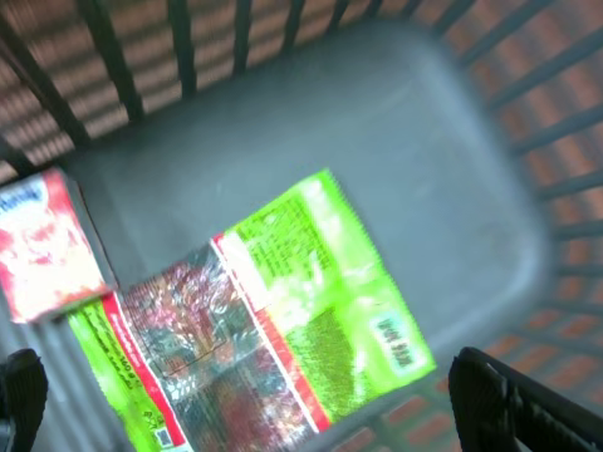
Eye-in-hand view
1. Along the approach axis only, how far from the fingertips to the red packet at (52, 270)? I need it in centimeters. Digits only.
11.8
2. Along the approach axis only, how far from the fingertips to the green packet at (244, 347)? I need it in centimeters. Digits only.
10.9
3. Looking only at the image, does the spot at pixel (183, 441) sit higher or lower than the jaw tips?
lower
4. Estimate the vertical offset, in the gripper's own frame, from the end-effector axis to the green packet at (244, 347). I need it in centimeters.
down: 9.3
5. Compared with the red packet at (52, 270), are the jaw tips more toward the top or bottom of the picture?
bottom
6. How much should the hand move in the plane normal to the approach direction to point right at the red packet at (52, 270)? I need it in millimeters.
left: 107 / down: 47
